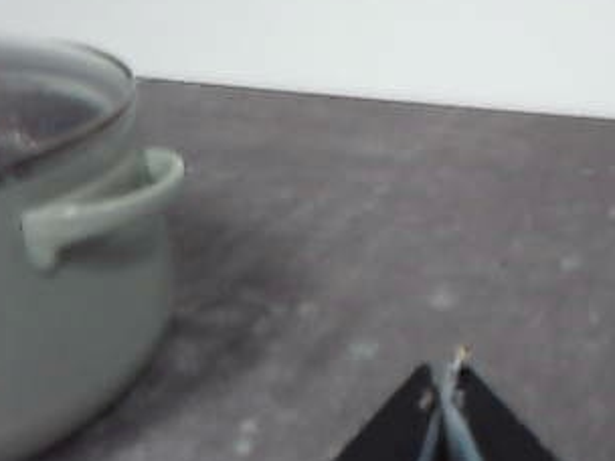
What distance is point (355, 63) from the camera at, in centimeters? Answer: about 85.5 centimetres
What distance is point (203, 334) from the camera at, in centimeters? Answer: about 49.7 centimetres
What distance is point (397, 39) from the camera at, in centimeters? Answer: about 82.5 centimetres
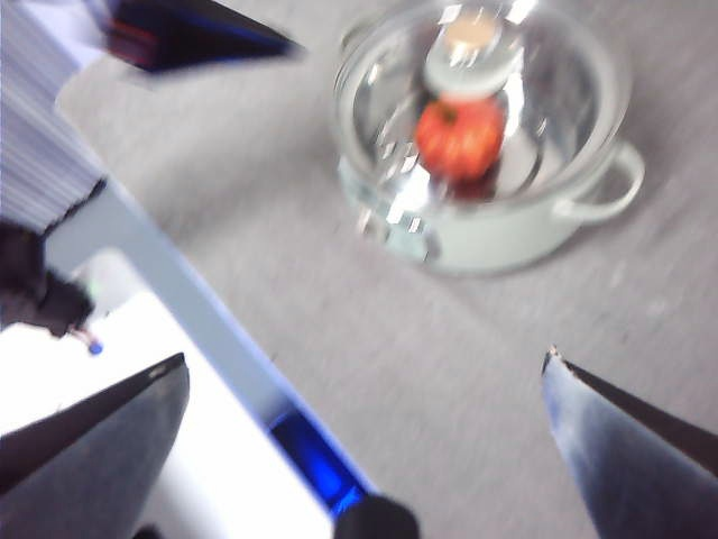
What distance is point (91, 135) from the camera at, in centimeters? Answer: about 68.0 centimetres
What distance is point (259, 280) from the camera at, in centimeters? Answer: about 54.4 centimetres
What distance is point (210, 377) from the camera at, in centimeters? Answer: about 51.0 centimetres
